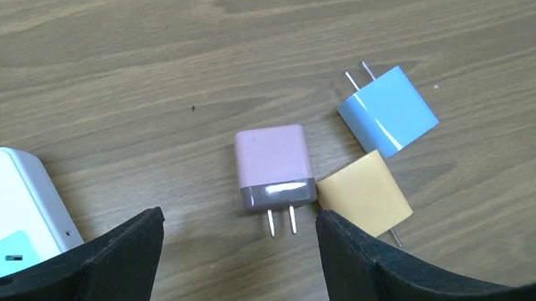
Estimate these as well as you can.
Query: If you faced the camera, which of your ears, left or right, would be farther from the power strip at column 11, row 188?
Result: left
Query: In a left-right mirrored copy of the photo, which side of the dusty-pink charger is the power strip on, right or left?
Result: right
